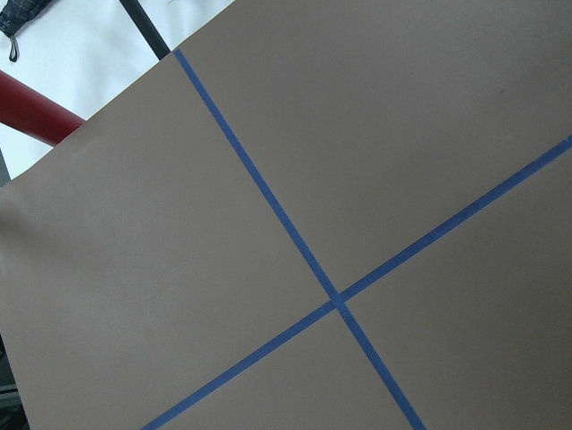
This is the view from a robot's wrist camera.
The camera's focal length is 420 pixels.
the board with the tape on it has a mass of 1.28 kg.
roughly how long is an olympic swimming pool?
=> 50 metres
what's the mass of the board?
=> 1.28 kg
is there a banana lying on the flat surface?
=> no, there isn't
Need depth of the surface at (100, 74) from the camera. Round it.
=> about 74 cm
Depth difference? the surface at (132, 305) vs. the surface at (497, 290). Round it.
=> about 11 cm
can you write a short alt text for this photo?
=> a plain grey-brown surface marked with two crossing blue lines, seen from above at an angle.
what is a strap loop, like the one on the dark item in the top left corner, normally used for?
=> it's normally used for hanging something up or holding onto it.
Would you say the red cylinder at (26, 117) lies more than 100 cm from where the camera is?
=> no
